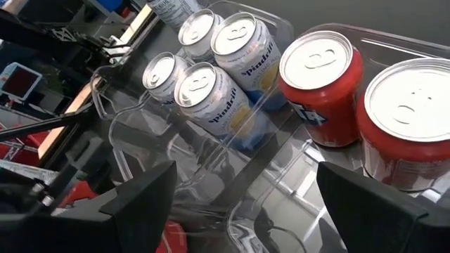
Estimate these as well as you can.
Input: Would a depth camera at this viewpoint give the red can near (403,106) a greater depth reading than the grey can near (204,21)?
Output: No.
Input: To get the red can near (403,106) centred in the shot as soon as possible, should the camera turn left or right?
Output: Right.
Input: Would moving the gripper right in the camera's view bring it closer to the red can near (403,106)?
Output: Yes.
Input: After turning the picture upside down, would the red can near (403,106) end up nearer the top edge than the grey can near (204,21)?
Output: Yes.
